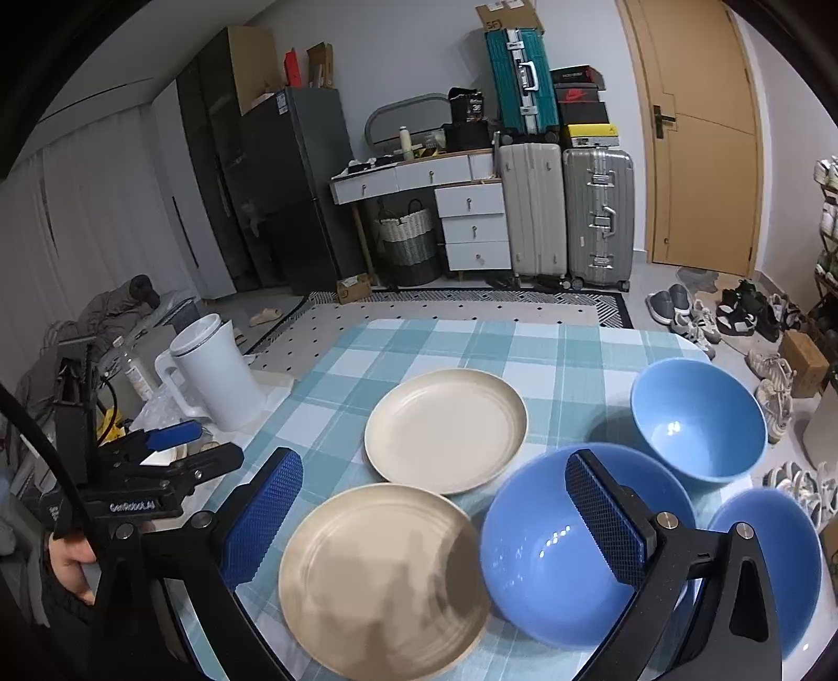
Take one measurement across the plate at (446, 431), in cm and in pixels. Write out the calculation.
Physical size ≈ 21.8 cm
Edges: (373, 410), (519, 447)
Size in the image = √((519 - 373)² + (447 - 410)²) = 151 px
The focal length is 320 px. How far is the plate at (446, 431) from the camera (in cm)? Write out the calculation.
Depth = focal length · physical size / size in the image = 320 · 21.8 / 151 = 46.2 cm
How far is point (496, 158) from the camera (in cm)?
156.5
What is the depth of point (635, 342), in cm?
53.2
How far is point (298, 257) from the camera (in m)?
2.368
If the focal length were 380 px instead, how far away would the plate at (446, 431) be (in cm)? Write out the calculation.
Depth = focal length · physical size / size in the image = 380 · 21.8 / 151 = 54.9 cm
